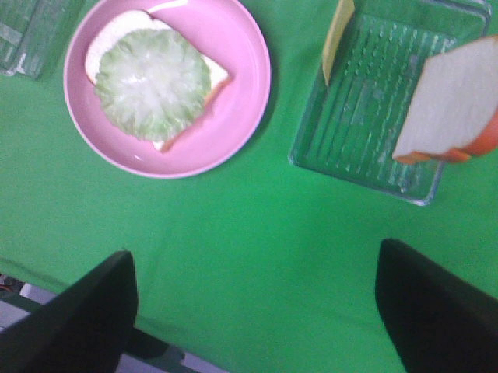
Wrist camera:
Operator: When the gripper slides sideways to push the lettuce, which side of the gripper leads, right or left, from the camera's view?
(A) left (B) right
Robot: (A)
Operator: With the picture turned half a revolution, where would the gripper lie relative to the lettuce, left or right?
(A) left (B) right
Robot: (A)
